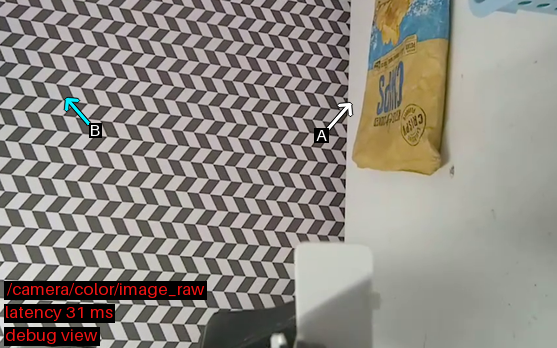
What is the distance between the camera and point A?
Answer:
77.5 cm
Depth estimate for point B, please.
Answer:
69.6 cm
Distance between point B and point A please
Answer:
47.8 cm
